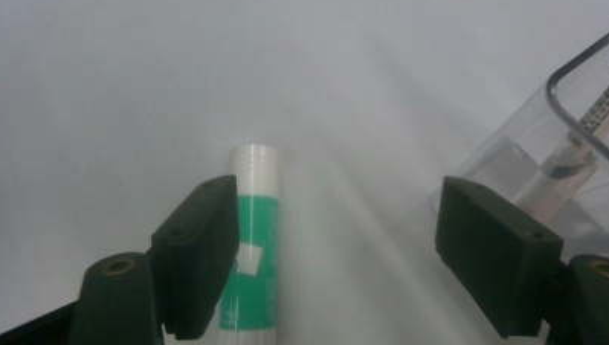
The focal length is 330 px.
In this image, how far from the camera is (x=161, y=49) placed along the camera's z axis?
8.51 inches

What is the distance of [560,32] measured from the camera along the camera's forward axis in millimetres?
192

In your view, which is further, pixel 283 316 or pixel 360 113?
pixel 360 113

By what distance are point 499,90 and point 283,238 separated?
0.478 feet

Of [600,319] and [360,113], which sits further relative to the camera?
[360,113]

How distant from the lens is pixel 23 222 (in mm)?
187

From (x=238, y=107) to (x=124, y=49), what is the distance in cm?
9.3

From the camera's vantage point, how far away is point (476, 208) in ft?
0.261

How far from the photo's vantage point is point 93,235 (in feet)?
0.593

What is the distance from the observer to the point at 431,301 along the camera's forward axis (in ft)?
0.506

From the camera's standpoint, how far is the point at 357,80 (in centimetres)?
19.5

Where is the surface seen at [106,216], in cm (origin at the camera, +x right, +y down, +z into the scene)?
(-11.0, 2.4, 18.3)

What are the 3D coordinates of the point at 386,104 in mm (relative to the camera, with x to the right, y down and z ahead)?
(47, -39, 188)

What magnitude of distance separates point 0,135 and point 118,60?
0.084 metres

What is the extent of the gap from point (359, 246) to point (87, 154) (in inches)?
6.53

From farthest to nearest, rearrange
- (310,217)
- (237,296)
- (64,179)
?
(64,179) → (310,217) → (237,296)

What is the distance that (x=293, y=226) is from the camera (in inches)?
6.76

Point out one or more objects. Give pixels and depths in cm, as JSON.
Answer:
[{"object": "glue stick", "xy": [251, 243], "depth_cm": 14.5}]
